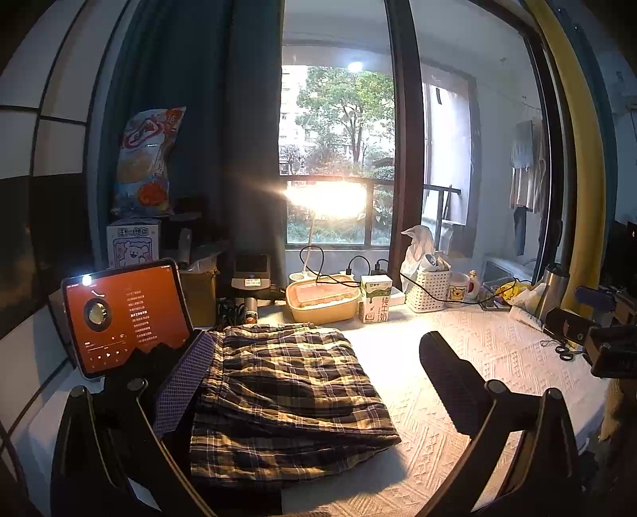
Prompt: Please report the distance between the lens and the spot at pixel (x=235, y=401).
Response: 24.9 cm

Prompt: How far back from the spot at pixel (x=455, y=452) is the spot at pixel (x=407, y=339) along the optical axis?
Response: 27.5 cm

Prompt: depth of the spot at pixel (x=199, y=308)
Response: 46.8 cm

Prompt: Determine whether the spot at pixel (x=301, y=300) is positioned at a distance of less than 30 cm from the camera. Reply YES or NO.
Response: NO

